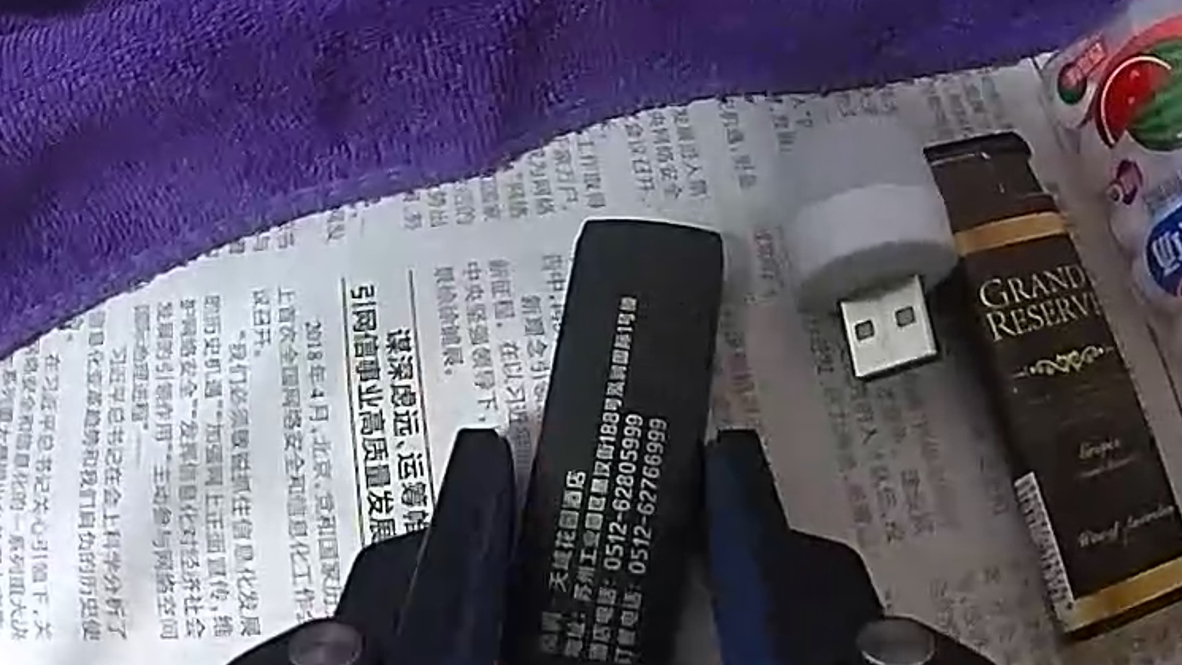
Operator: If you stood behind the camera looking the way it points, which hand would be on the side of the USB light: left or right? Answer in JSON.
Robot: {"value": "right"}
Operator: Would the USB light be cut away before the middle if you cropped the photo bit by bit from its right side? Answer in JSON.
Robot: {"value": "yes"}
